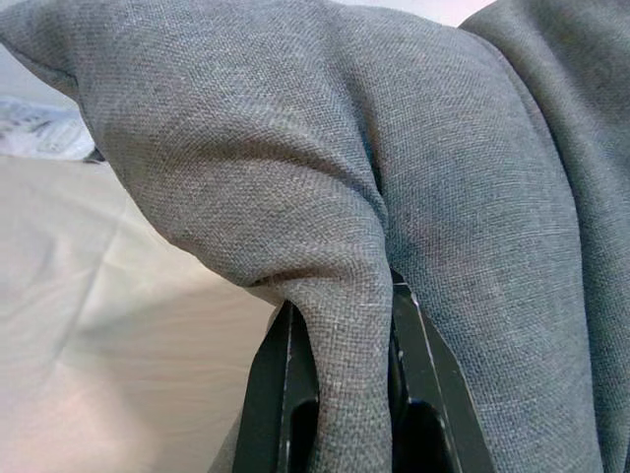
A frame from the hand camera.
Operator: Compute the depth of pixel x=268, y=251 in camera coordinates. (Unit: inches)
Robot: 3.0 in
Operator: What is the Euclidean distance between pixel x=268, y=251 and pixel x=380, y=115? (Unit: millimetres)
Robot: 47 mm
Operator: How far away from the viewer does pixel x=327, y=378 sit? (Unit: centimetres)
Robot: 6.4 cm
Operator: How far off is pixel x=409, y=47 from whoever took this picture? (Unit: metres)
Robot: 0.108 m
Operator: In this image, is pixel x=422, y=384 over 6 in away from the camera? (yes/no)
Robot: no
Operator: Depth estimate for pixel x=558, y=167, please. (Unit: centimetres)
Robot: 11.6 cm
